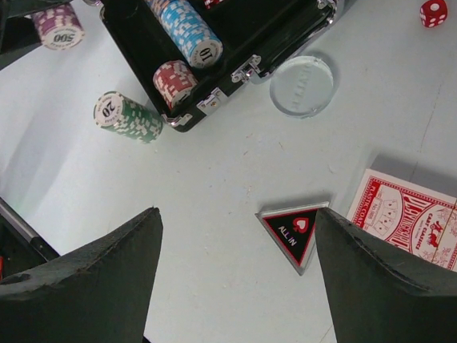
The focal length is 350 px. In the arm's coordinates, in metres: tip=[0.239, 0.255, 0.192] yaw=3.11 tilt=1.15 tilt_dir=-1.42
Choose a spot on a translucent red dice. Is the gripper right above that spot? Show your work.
Translucent red dice: at (434, 9)
Where the gripper would land: (315, 236)
Offset right in the picture ≈ 0.118 m
Offset up in the picture ≈ 0.190 m
Picture right, in the arm's axes = (cos(yaw), sin(yaw)) = (cos(3.11), sin(3.11)) = (-1.000, 0.032)
Picture up, in the arm's axes = (-sin(yaw), cos(yaw)) = (-0.032, -1.000)
Move = offset right · picture right + offset up · picture up = 0.118 · (-1.000, 0.032) + 0.190 · (-0.032, -1.000) = (-0.124, -0.186) m
New position = tip + move = (0.239, 0.255) + (-0.124, -0.186) = (0.115, 0.069) m
Length of the move = √((-0.124)² + (-0.186)²) = 0.224 m
Lined up (within 0.02 m)? 0.224 ≥ 0.02, so no
